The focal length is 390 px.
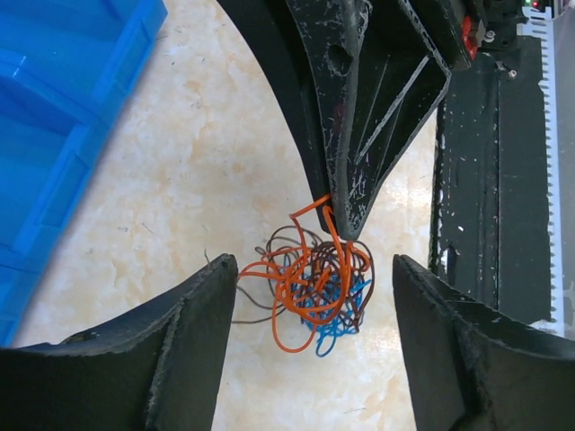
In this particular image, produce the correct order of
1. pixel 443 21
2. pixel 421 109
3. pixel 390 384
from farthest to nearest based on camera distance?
pixel 390 384 → pixel 421 109 → pixel 443 21

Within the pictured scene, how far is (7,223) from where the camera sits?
0.405 meters

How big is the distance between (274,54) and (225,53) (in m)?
0.358

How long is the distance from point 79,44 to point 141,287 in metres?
0.293

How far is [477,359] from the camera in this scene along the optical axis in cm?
6.8

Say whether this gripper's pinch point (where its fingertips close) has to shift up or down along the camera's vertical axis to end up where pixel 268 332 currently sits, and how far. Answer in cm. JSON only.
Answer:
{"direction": "down", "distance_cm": 9.3}

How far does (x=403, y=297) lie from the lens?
0.127 m

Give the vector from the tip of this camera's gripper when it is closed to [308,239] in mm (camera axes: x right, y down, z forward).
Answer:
(9, 2, 194)

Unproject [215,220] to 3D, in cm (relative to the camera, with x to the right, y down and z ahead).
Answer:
(-7.3, 0.5, 40.3)

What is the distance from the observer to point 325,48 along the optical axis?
113 mm

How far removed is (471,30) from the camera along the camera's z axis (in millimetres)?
137

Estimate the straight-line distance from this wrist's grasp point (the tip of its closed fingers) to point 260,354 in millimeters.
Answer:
248

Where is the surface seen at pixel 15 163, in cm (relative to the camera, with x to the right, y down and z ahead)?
(-28.4, -5.4, 42.2)

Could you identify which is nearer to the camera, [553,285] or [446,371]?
[446,371]

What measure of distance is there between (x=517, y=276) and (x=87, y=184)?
1.472 feet

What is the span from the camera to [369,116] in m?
0.144

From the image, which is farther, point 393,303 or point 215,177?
point 215,177

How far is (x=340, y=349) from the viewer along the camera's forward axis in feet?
1.201

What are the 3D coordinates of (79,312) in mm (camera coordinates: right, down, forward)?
(-199, 93, 383)

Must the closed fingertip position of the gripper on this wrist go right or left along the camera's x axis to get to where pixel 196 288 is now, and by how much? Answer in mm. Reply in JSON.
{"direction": "left", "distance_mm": 35}

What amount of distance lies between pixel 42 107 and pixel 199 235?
0.182m

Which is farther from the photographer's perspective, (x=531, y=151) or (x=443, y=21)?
(x=531, y=151)

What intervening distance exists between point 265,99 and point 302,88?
319mm

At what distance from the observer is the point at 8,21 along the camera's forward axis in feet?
1.537

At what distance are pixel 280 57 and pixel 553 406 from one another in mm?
116

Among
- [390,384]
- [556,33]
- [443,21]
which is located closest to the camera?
[443,21]

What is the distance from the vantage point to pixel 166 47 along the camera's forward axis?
1.501 feet
